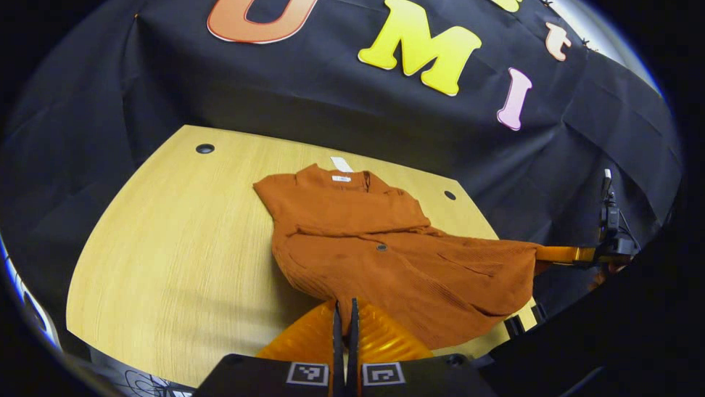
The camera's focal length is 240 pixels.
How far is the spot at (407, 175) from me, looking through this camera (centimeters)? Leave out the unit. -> 83.2
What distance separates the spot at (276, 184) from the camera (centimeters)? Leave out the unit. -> 51.3
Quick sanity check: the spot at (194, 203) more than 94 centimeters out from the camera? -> No
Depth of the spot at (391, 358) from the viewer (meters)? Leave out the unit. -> 0.073
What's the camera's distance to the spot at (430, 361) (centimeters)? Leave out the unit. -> 6.2
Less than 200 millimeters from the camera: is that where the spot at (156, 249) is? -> No
